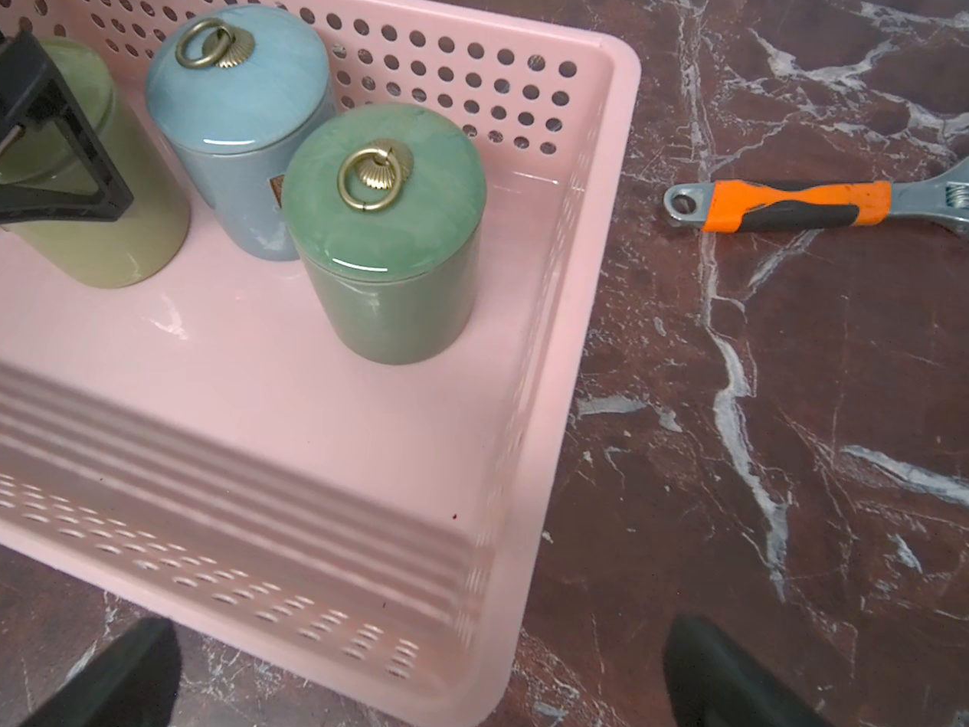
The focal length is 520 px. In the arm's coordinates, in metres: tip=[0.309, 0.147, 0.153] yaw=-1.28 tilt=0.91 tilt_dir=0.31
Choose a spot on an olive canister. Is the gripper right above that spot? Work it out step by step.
Olive canister: pixel (141, 221)
Spot straight below the gripper: (427, 626)
Error right in the image: about -0.145 m
Error up in the image: about 0.170 m
Image right, in the arm's axes = (cos(yaw), sin(yaw)) = (cos(-1.28), sin(-1.28)) = (0.287, -0.958)
Image up, in the arm's axes = (-sin(yaw), cos(yaw)) = (0.958, 0.287)
Move = error right * image right + error up * image up = -0.145 * (0.287, -0.958) + 0.170 * (0.958, 0.287) = (0.121, 0.188) m
Goal = tip + move = (0.309, 0.147) + (0.121, 0.188) = (0.430, 0.335) m
Length of the move = sqrt(0.121^2 + 0.188^2) = 0.224 m
Lined up (within 0.02 m)? 0.224 >= 0.02, so no
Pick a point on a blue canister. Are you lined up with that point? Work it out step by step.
Blue canister: pixel (245, 135)
Spot straight below the gripper: (427, 626)
Error right in the image: about -0.074 m
Error up in the image: about 0.168 m
Image right, in the arm's axes = (cos(yaw), sin(yaw)) = (cos(-1.28), sin(-1.28)) = (0.287, -0.958)
Image up, in the arm's axes = (-sin(yaw), cos(yaw)) = (0.958, 0.287)
Move = error right * image right + error up * image up = -0.074 * (0.287, -0.958) + 0.168 * (0.958, 0.287) = (0.140, 0.119) m
Goal = tip + move = (0.309, 0.147) + (0.140, 0.119) = (0.449, 0.266) m
Length of the move = sqrt(0.140^2 + 0.119^2) = 0.184 m
Lined up (within 0.02 m)? 0.184 >= 0.02, so no
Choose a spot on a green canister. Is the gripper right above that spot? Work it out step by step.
Green canister: pixel (390, 276)
Spot straight below the gripper: (427, 626)
Error right in the image: about -0.013 m
Error up in the image: about 0.107 m
Image right, in the arm's axes = (cos(yaw), sin(yaw)) = (cos(-1.28), sin(-1.28)) = (0.287, -0.958)
Image up, in the arm's axes = (-sin(yaw), cos(yaw)) = (0.958, 0.287)
Move = error right * image right + error up * image up = -0.013 * (0.287, -0.958) + 0.107 * (0.958, 0.287) = (0.099, 0.043) m
Goal = tip + move = (0.309, 0.147) + (0.099, 0.043) = (0.408, 0.190) m
Length of the move = sqrt(0.099^2 + 0.043^2) = 0.108 m
Lined up (within 0.02 m)? 0.108 >= 0.02, so no
